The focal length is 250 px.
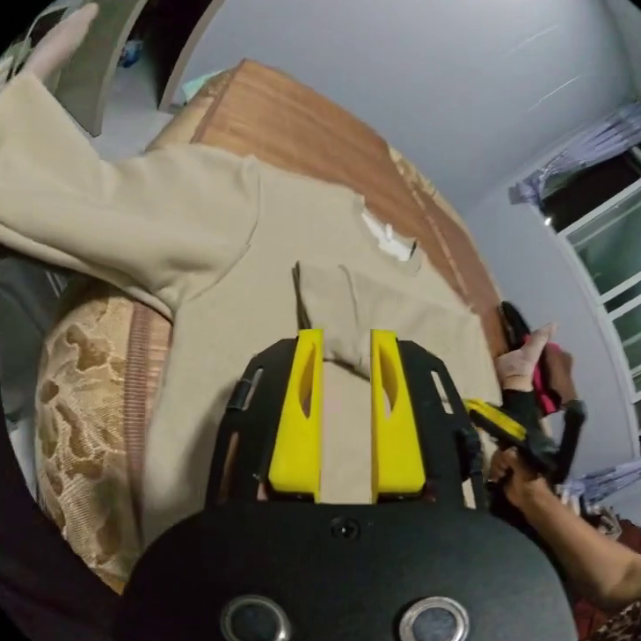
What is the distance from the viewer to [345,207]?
429 millimetres

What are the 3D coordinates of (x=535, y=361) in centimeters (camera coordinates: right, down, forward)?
(67.0, 12.0, 58.3)

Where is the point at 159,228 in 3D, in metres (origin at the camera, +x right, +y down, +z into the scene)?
(-0.150, -0.086, 0.197)

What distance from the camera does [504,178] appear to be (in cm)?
171.1

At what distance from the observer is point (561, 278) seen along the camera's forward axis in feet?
4.37

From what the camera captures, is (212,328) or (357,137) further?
(357,137)

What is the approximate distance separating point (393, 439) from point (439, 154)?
7.134ft

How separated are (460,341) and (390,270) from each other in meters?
0.21

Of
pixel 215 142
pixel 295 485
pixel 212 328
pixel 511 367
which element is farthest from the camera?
pixel 511 367

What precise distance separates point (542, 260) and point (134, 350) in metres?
2.39

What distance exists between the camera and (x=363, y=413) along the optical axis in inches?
10.11

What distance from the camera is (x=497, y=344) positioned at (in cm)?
74.5

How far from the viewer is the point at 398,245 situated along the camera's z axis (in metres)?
0.52

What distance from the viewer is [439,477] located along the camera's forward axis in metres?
0.06

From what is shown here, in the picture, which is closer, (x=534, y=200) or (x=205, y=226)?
(x=205, y=226)

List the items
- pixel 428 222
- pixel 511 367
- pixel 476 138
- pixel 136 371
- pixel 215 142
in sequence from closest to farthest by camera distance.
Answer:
pixel 136 371
pixel 215 142
pixel 511 367
pixel 428 222
pixel 476 138

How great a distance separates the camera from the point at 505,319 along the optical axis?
0.95m

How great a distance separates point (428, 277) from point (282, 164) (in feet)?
1.28

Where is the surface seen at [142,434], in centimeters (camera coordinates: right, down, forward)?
(-12.6, 7.5, 13.7)

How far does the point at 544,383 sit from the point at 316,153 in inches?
38.13

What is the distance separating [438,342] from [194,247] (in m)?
0.39

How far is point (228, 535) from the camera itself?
42 mm
